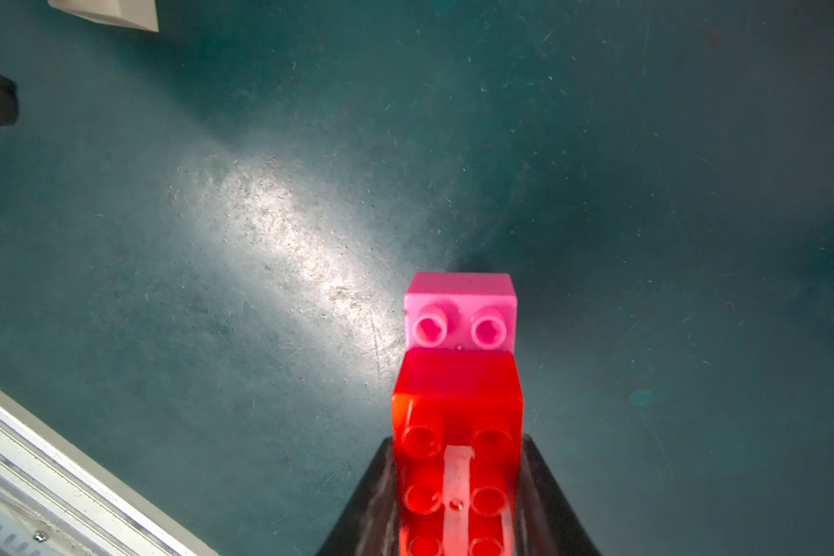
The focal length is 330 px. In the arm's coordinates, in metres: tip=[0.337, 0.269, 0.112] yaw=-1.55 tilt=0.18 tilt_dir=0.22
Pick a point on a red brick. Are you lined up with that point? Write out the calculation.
Red brick: pixel (456, 414)
Spot straight below the gripper: (448, 457)
Offset right in the picture ≈ 0.002 m
Offset up in the picture ≈ 0.024 m
Picture right, in the arm's axes = (cos(yaw), sin(yaw)) = (cos(-1.55), sin(-1.55)) = (0.021, -1.000)
Picture up, in the arm's axes = (-sin(yaw), cos(yaw)) = (1.000, 0.021)
Move = offset right * picture right + offset up * picture up = 0.002 * (0.021, -1.000) + 0.024 * (1.000, 0.021) = (0.024, -0.001) m
Target = tip + move = (0.337, 0.269) + (0.024, -0.001) = (0.361, 0.268) m
Distance to move = sqrt(0.024^2 + (-0.001)^2) = 0.024 m
Lined up (within 0.02 m)? 0.024 >= 0.02, so no
